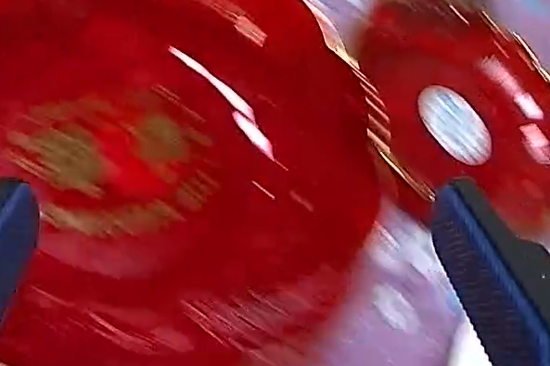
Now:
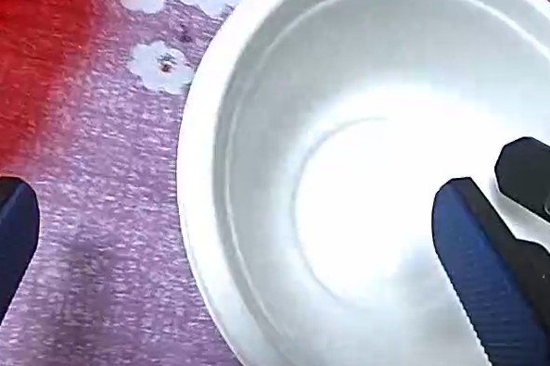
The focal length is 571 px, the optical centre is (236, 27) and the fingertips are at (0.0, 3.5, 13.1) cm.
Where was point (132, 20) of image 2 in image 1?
[376, 269]
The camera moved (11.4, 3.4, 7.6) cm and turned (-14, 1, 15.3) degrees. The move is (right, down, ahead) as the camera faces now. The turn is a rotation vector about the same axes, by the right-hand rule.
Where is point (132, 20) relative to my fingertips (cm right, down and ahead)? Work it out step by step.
Same point in image 1: (376, 269)
Lens distortion: too large to triangulate
Depth by eye: about 17.9 cm
Right of the camera = (x - centre x) * depth / focal length = (132 - 236) * 17.9 / 571 = -3.3 cm
Down from the camera = (y - centre y) * depth / focal length = (20 - 27) * 17.9 / 571 = -0.2 cm
From the fingertips = (right, down, depth) - fingertips = (-3.3, -0.2, 17.9) - (0.0, 3.5, 13.1) = (-3.3, -3.7, 4.8) cm
If I closed now, would that point be between the fingertips? no
